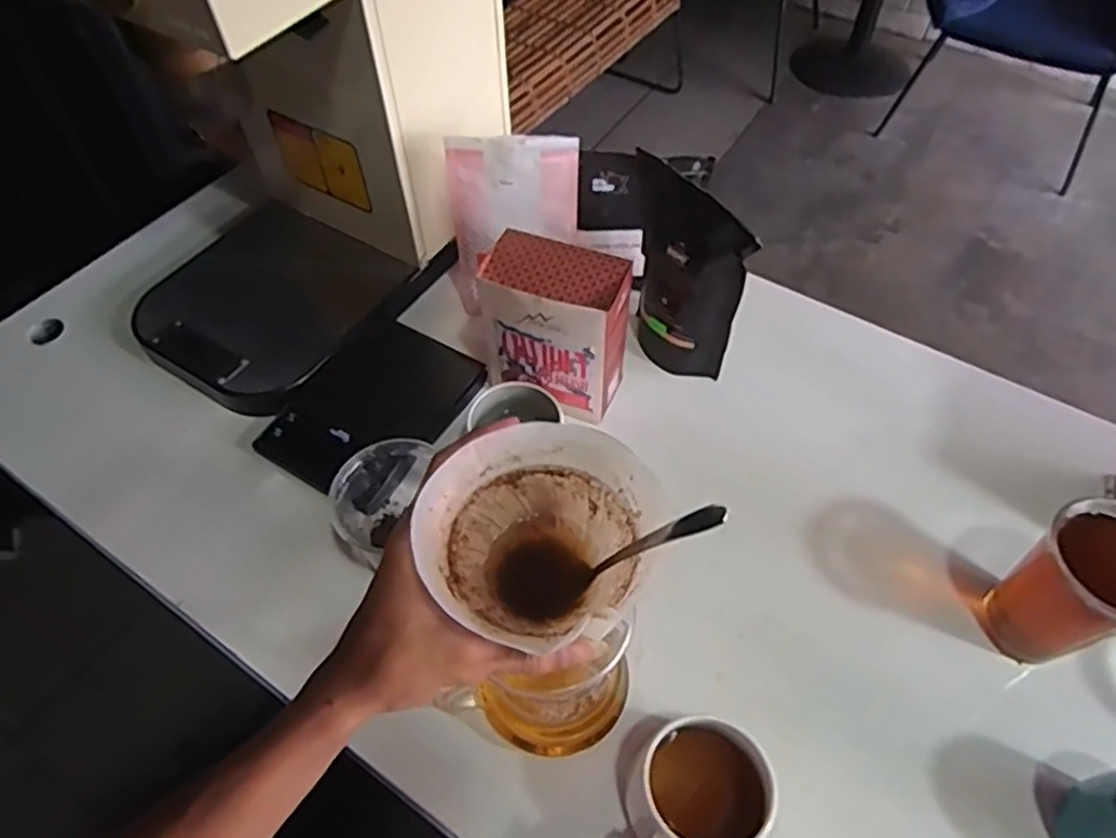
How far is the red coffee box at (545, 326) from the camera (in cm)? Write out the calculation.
Opposite edges: (570, 243), (570, 415)
Physical span ≈ 15.3 cm
Apparent span = 415 - 243 = 172 px
Focal length ≈ 720 px
Depth = focal length × physical span / apparent span = 720 × 15.3 / 172 = 64.0 cm
